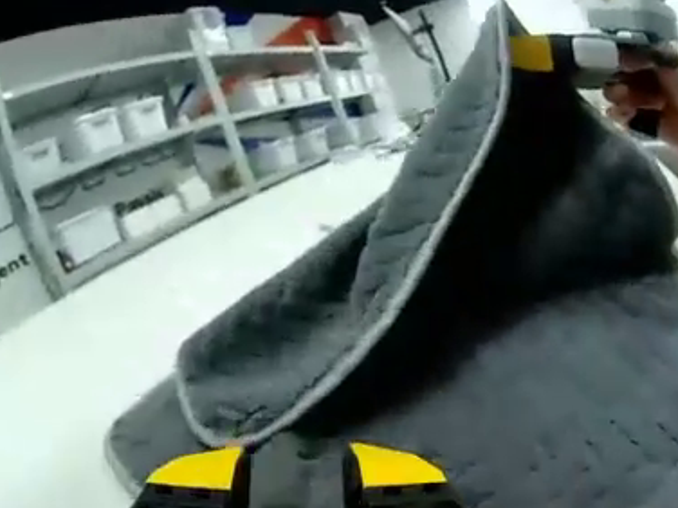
Guess how far the white table @ x=31, y=444 is from the lens. Answer in cm. Answer in JSON.
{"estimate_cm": 20.9}
As seen in the photo, which lies farther from the camera: the point at x=125, y=384 or the point at x=435, y=503? Answer in JSON.
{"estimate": "point at x=125, y=384"}
Which is closer to where the photo was taken from, the point at x=22, y=263 or the point at x=107, y=397? Answer in JSON.
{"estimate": "point at x=107, y=397"}
Can you measure the point at x=22, y=263 to the white table @ x=31, y=444? Answer in cm. Answer in JSON.
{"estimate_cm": 241.2}
Which has more distance from the camera: the point at x=377, y=424 or the point at x=8, y=222? Answer in JSON.
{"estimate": "point at x=8, y=222"}
Where along the depth axis is the point at x=302, y=63, counting from the camera? Answer in cm. Answer in JSON.
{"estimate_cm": 385.5}
